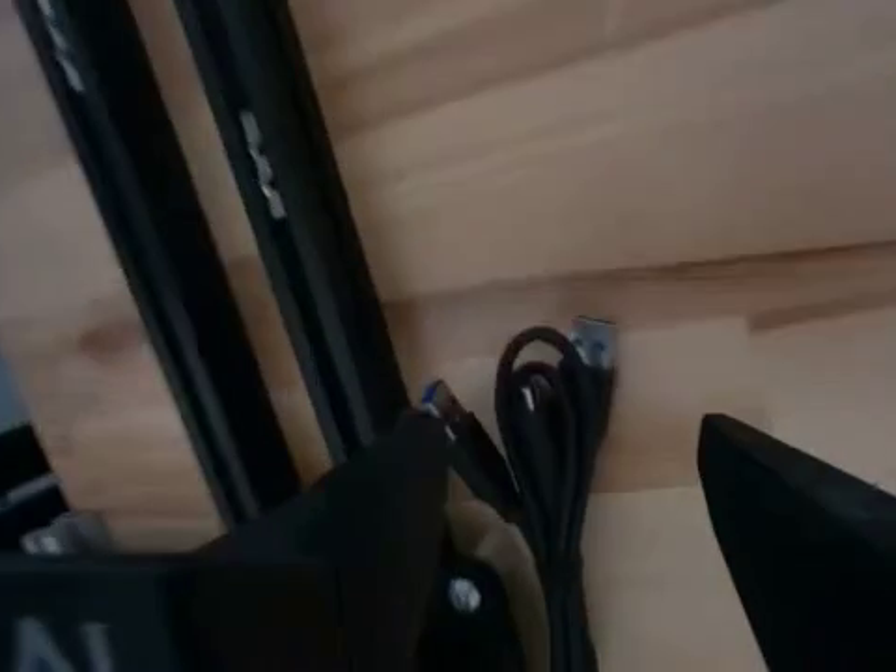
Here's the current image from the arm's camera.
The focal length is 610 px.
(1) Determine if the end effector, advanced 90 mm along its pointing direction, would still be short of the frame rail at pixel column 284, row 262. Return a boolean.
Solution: False
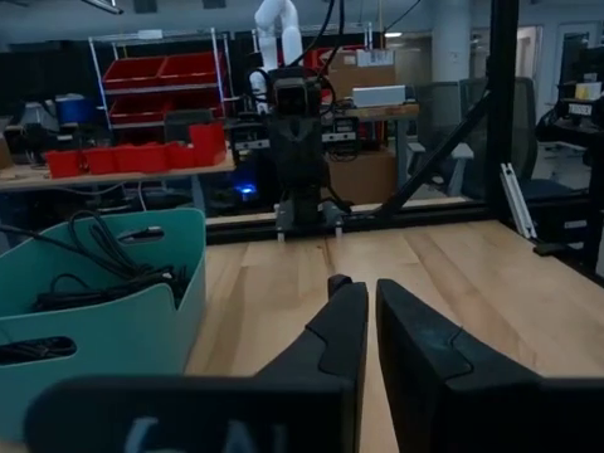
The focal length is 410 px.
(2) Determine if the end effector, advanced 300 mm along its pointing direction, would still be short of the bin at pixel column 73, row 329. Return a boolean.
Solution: False
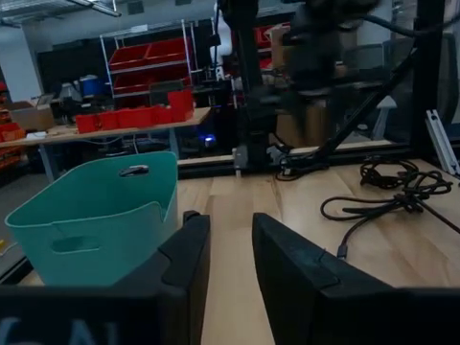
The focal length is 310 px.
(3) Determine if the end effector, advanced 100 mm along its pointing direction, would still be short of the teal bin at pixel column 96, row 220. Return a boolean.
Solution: True
